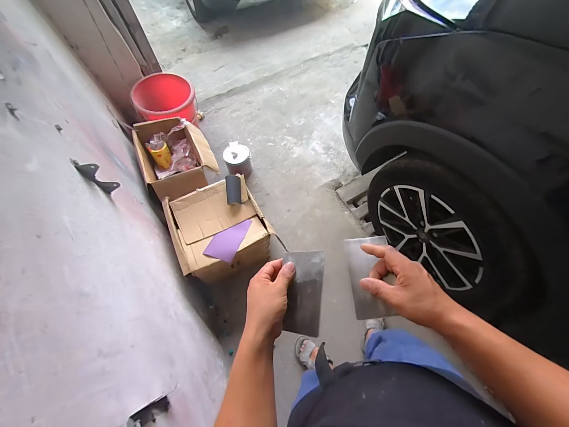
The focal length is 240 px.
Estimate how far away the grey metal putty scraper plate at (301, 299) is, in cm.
40.5
